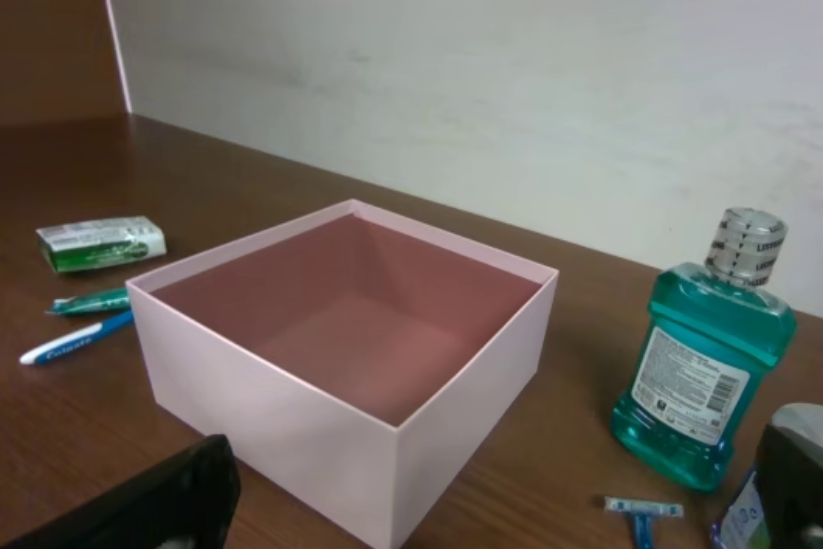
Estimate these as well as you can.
Is the gripper currently left of the box at (344, 332)? Reply YES or NO.
=> NO.
I need the box at (344, 332) at the teal mouthwash bottle. Do I move it left or right in the picture?
=> Right.
The box at (344, 332) is the goal; which way does the teal mouthwash bottle move relative to the camera: farther or closer?
=> Farther.
